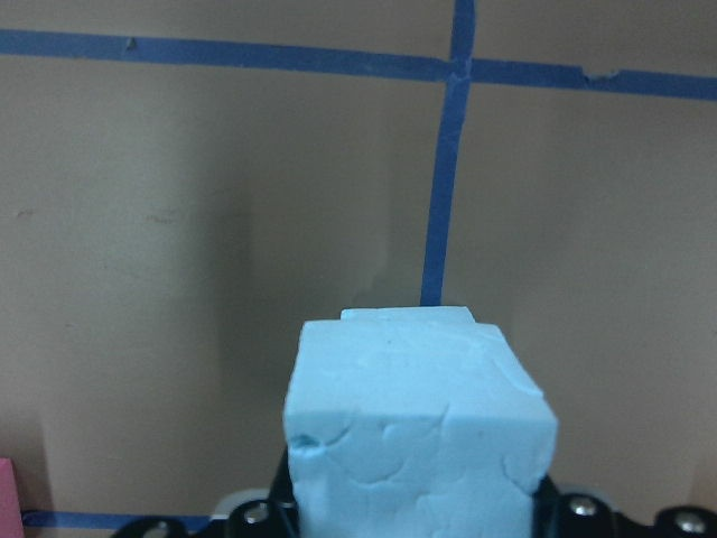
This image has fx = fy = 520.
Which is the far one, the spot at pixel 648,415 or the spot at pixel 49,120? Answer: spot at pixel 648,415
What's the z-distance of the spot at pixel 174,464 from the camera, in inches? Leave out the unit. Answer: 10.6
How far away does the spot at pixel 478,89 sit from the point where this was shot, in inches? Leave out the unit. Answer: 8.9
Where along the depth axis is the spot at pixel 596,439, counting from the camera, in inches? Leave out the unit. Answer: 10.8
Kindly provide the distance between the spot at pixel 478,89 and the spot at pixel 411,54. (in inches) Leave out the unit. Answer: 1.3
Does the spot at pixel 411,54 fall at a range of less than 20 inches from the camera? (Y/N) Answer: Y.
